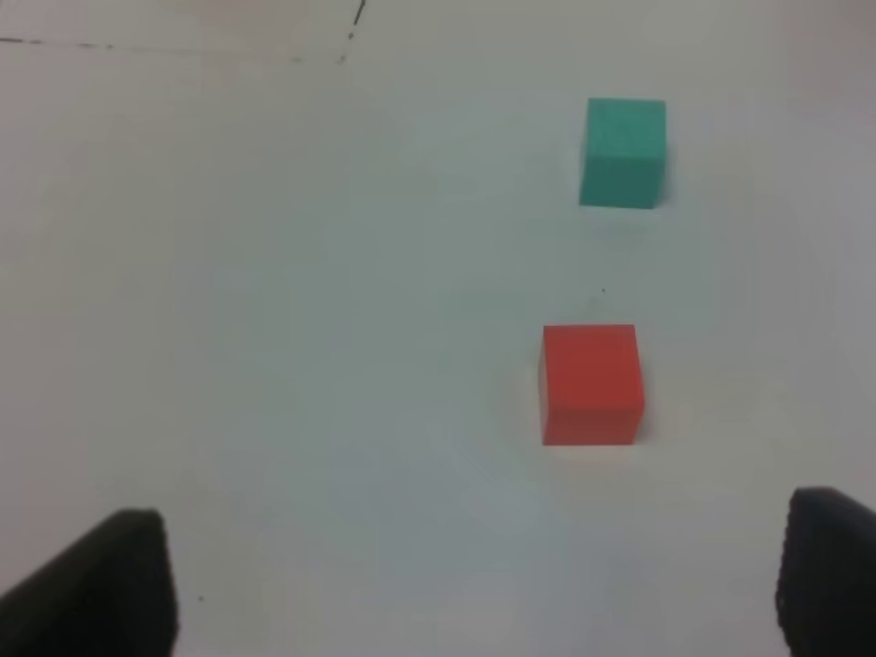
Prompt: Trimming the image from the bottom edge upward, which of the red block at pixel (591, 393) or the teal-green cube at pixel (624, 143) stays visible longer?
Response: the teal-green cube

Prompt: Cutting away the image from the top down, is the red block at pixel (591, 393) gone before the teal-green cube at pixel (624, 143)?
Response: no

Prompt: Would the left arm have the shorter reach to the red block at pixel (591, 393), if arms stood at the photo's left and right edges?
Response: no

